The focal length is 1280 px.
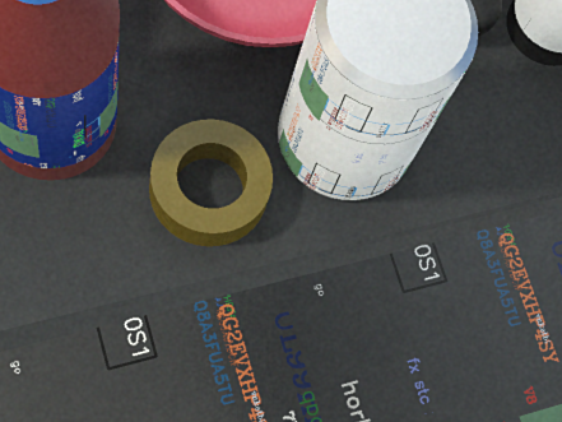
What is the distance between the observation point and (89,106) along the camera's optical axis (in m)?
0.53

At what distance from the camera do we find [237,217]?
573mm

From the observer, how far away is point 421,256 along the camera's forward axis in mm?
1589

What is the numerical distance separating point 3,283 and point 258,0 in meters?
0.19

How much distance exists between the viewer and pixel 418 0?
504mm

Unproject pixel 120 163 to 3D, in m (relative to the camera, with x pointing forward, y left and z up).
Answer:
(0.595, 0.075, 0.022)

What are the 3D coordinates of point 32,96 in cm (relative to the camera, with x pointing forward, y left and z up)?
(50.3, 9.7, 4.5)

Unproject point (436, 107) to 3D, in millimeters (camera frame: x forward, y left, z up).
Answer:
(516, -63, 42)

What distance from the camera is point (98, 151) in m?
0.58

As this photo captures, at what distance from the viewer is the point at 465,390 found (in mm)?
1538

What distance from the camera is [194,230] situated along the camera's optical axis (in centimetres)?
56.9

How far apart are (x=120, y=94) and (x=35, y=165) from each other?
6.0 cm

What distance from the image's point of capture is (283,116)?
587 millimetres

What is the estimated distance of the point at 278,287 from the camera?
5.090ft
